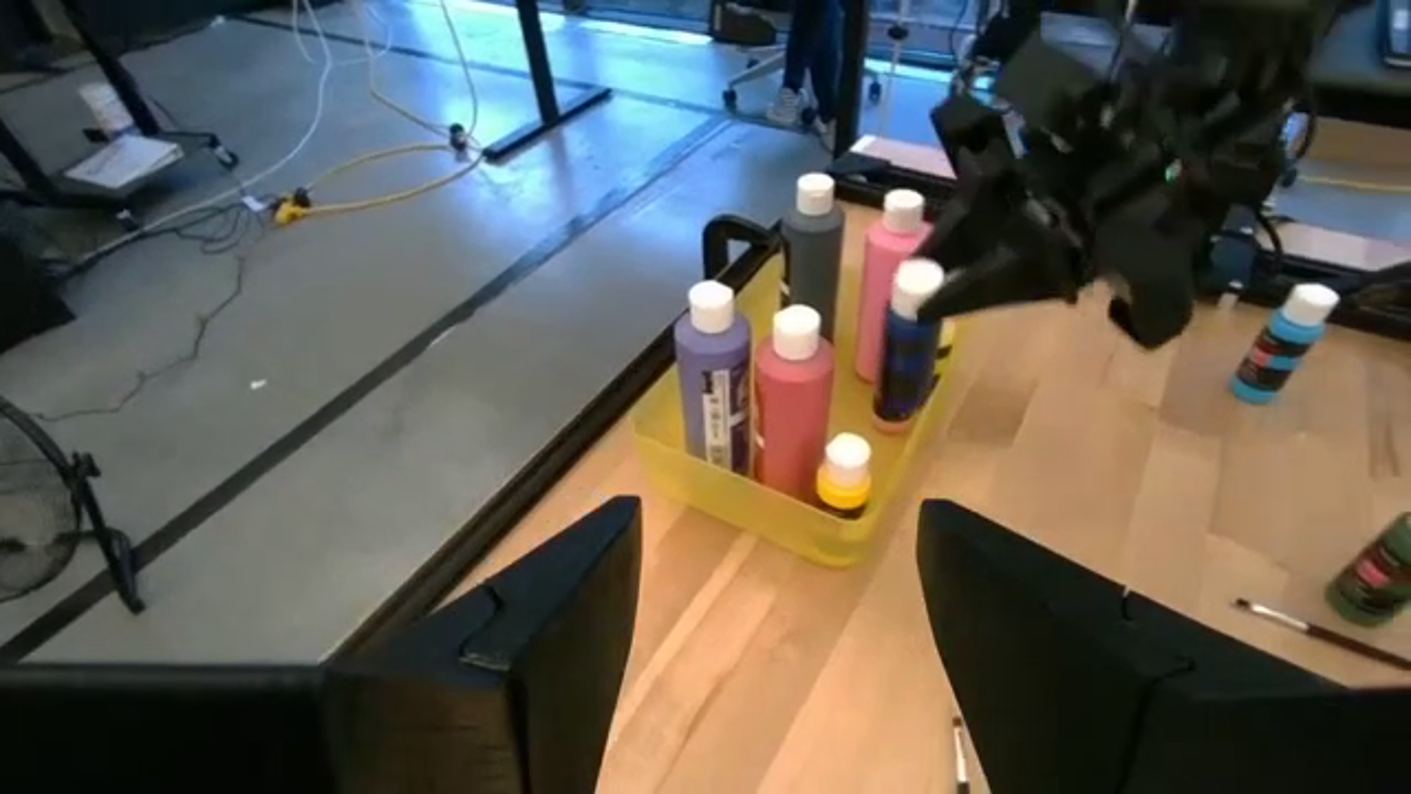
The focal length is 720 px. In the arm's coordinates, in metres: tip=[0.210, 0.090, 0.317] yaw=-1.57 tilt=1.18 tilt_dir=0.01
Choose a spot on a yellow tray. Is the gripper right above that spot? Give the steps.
Yellow tray: at (728, 481)
Spot straight below the gripper: below the image
Error right in the image ≈ -0.005 m
Error up in the image ≈ 0.245 m
Image right, in the arm's axes = (cos(yaw), sin(yaw)) = (cos(-1.57), sin(-1.57)) = (0.001, -1.000)
Image up, in the arm's axes = (-sin(yaw), cos(yaw)) = (1.000, 0.001)
Move = error right · image right + error up · image up = -0.005 · (0.001, -1.000) + 0.245 · (1.000, 0.001) = (0.245, 0.005) m
Goal = tip + move = (0.210, 0.090) + (0.245, 0.005) = (0.455, 0.095) m
Distance to move = √(0.245² + 0.005²) = 0.245 m
Lined up (within 0.02 m)? 0.245 ≥ 0.02, so no
